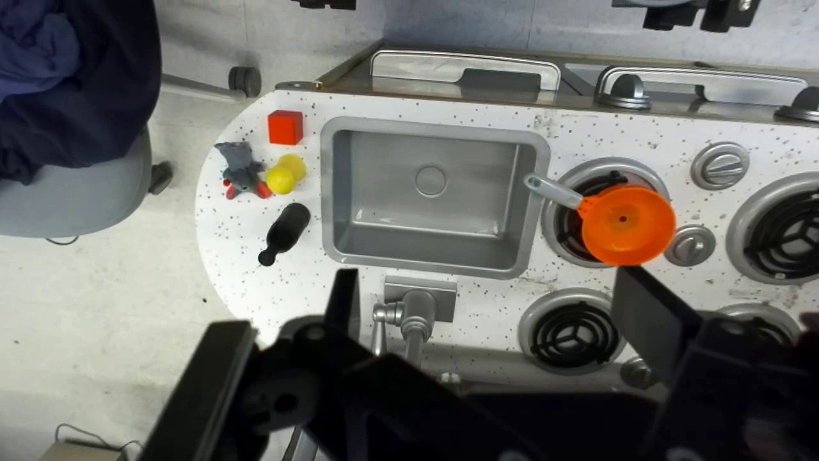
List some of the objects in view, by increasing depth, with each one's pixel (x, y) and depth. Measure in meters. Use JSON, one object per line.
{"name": "gray stove knob", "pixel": [720, 166], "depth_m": 0.481}
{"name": "red cube", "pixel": [285, 127], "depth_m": 0.491}
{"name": "black coil stove burner", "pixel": [783, 243], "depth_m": 0.502}
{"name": "gray stove knob", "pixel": [628, 91], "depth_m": 0.504}
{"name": "black bottle", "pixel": [286, 230], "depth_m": 0.505}
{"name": "yellow toy cup", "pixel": [290, 169], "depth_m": 0.513}
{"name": "gray plush toy", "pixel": [240, 175], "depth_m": 0.517}
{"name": "black coil stove burner", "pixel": [567, 221], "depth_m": 0.519}
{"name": "gray stove knob", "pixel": [691, 245], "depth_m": 0.520}
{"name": "silver faucet", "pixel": [415, 313], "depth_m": 0.541}
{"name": "dark blue cloth", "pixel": [39, 47], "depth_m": 0.542}
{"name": "dark blue cloth", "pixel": [95, 115], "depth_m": 0.568}
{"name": "black coil stove burner", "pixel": [580, 334], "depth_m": 0.590}
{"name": "gray sink", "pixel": [448, 199], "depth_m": 0.611}
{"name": "gray chair", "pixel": [60, 202], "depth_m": 0.701}

